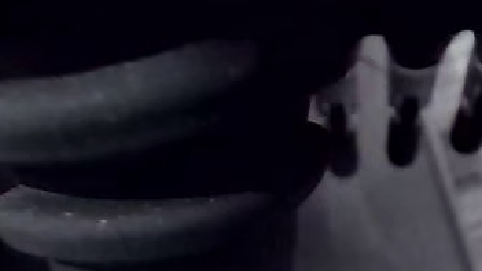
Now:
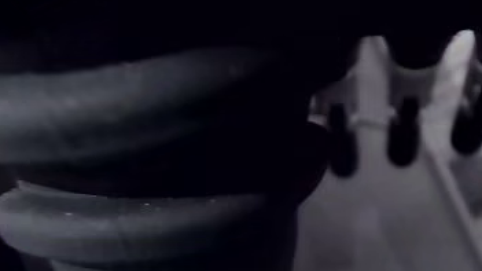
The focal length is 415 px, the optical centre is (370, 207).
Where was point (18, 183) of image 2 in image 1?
on the gripper
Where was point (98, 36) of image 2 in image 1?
on the gripper
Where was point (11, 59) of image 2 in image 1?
on the gripper
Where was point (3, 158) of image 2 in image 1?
on the gripper
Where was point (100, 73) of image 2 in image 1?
on the gripper
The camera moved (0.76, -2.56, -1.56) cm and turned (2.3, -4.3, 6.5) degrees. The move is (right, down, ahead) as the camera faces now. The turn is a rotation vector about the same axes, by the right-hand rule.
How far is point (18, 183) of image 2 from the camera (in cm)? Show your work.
Same point in image 1: it moves with the camera, so can't triangulate
Estimated depth ≈ 5.7 cm
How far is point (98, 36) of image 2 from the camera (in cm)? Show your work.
Same point in image 1: it moves with the camera, so can't triangulate
Estimated depth ≈ 4.6 cm
